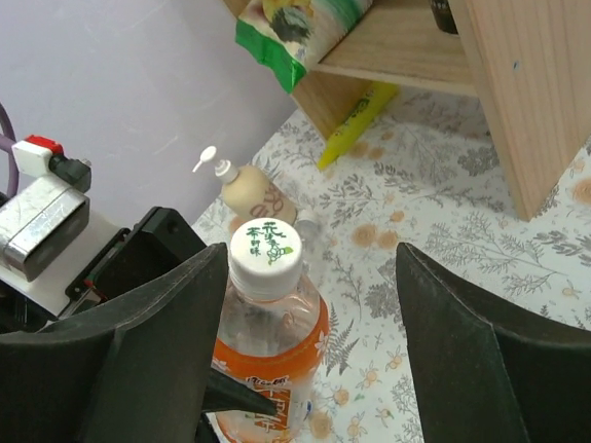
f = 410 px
1. Looking at this image, is the gripper to the left of the label? True or false?
false
2. In screen terms, is the white bottle cap located at (265, 247) up or down from the label?
up
3. which way should the gripper go, right or left, to give the white bottle cap located at (265, 247) more room?
right
